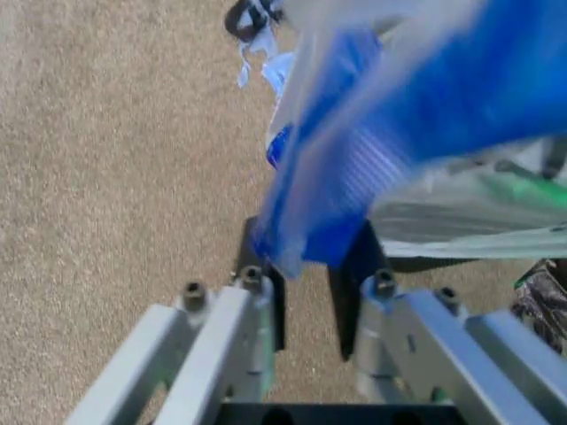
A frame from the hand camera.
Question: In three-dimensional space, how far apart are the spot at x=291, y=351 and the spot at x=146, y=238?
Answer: About 20.1 centimeters, straight-line.

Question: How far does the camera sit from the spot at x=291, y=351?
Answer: That's 33.7 centimeters.

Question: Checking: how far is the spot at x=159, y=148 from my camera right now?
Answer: 37.1 centimeters or so.

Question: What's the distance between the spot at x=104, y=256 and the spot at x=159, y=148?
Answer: About 11.7 centimeters.

